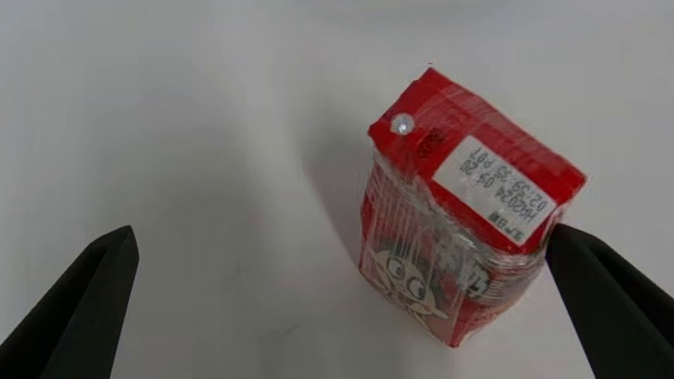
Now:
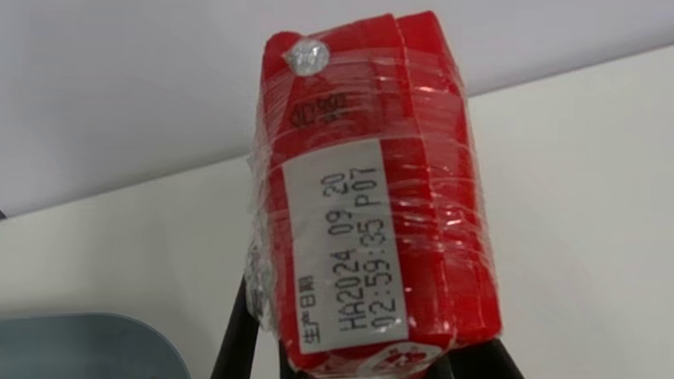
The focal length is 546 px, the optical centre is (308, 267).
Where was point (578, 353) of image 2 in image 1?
out of view
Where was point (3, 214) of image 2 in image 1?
out of view
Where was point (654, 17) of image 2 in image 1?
out of view
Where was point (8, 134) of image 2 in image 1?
out of view
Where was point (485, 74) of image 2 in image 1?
out of view
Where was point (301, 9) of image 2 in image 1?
out of view
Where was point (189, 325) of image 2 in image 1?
out of view
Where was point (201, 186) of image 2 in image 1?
out of view
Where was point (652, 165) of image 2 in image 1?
out of view
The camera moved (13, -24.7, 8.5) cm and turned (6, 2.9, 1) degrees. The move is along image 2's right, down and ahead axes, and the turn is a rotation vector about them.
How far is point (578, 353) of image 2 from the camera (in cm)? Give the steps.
In image 1: out of view, so can't triangulate
Estimated depth ~ 23.8 cm
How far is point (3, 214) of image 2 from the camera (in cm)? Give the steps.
In image 1: out of view, so can't triangulate
Estimated depth ~ 28.1 cm
